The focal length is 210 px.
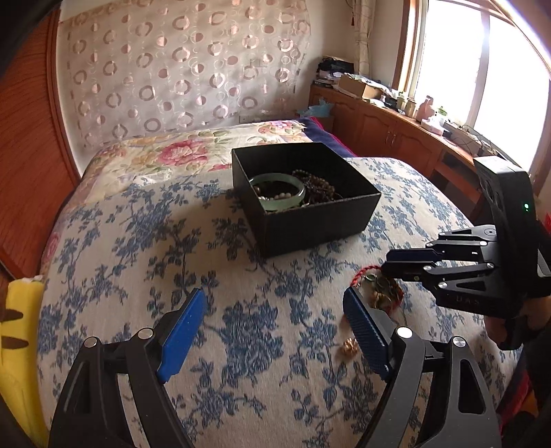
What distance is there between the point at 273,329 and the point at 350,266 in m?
0.10

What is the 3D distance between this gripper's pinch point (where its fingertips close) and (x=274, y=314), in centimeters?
4.6

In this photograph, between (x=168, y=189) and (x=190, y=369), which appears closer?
(x=190, y=369)

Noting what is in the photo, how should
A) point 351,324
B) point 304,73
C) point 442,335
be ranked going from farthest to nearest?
point 304,73 > point 442,335 > point 351,324

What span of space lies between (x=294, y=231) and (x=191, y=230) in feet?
0.38

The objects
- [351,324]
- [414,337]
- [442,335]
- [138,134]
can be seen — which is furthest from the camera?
[138,134]

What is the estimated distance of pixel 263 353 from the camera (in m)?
0.14

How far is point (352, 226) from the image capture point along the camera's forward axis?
0.718 ft

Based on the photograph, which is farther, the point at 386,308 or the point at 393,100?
the point at 393,100

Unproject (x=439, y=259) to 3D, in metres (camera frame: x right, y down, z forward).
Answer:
(0.166, 0.025, 0.165)

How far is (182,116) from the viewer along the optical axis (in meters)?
1.60

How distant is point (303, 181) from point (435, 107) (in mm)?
1612

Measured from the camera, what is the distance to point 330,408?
0.11 m

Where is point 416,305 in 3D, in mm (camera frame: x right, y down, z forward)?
(144, 73, 173)

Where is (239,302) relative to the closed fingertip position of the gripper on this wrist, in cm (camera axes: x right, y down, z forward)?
(-2.9, 2.2, 3.9)

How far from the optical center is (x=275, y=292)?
0.18 m

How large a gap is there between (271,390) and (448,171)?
55.10 inches

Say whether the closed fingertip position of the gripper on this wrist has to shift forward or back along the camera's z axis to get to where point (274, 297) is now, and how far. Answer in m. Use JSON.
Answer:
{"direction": "forward", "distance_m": 0.045}

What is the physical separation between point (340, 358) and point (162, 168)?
1.00 m

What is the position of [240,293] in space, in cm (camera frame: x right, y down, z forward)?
(-3.0, 5.0, 17.5)

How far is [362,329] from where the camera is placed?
85 mm

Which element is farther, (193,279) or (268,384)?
(193,279)

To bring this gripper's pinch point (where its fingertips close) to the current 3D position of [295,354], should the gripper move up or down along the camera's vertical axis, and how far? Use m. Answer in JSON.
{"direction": "down", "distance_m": 0.056}

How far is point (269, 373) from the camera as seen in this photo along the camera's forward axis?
13.0 centimetres

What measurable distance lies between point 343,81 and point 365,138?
0.61 m

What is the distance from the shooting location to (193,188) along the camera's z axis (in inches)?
10.74

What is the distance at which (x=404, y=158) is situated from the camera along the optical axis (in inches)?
47.21
